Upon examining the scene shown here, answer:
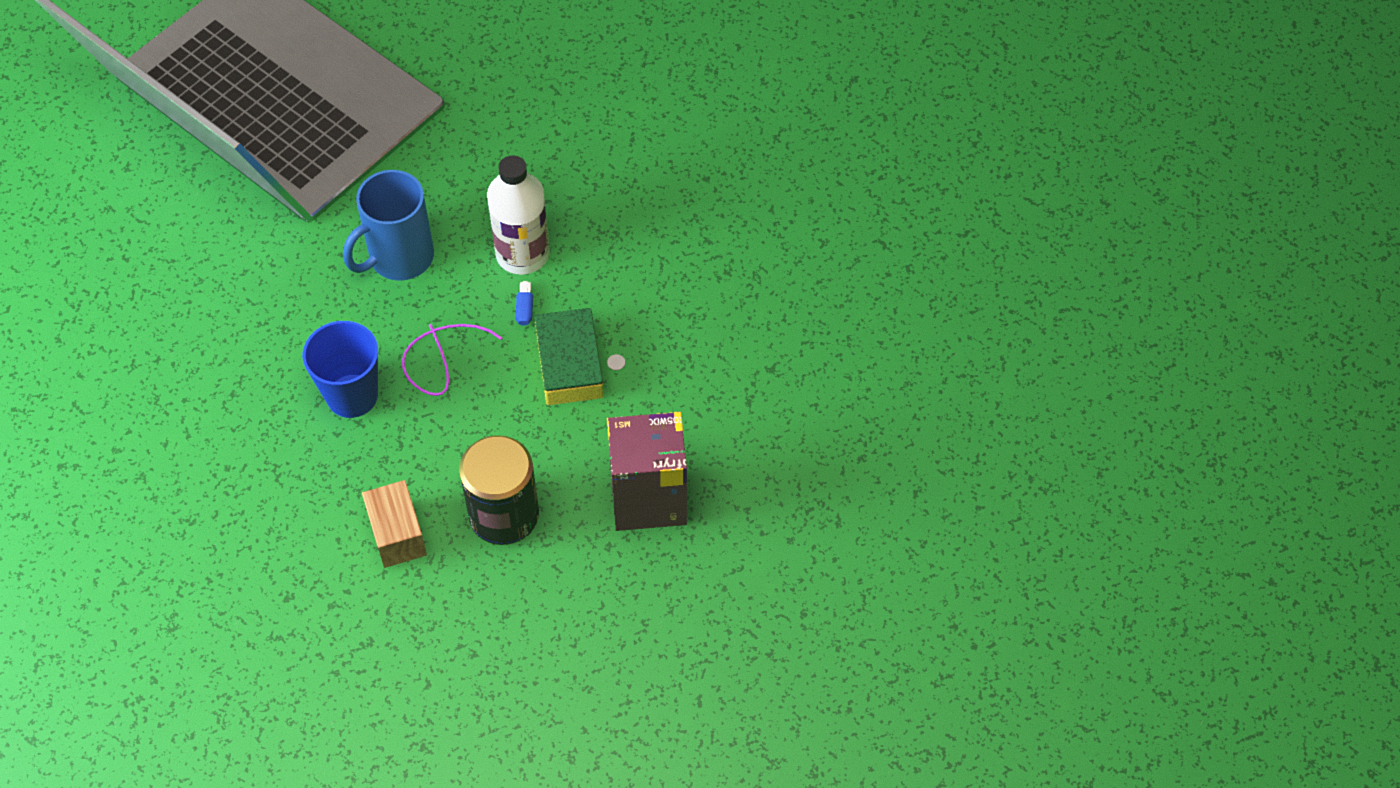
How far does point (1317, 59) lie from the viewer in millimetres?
2459

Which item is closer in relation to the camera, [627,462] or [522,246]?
[627,462]

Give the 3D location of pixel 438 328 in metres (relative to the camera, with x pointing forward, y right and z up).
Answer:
(2.249, -0.291, 0.073)

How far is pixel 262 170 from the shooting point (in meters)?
2.185

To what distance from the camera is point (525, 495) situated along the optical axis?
6.716 ft

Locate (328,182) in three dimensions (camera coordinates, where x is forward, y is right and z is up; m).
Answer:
(2.340, -0.430, 0.245)

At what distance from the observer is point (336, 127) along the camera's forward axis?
2.379m

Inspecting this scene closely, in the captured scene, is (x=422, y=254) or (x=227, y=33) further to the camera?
(x=227, y=33)

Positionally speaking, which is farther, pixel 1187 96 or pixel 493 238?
pixel 1187 96

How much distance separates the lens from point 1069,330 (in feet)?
7.404

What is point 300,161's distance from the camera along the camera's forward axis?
7.721ft

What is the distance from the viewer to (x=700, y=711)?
6.635 ft

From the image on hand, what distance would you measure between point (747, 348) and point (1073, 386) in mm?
360

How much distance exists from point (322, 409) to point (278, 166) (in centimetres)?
32.9

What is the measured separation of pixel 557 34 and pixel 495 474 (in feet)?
2.233

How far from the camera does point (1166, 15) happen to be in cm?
249.4

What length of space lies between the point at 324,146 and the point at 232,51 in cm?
18.9
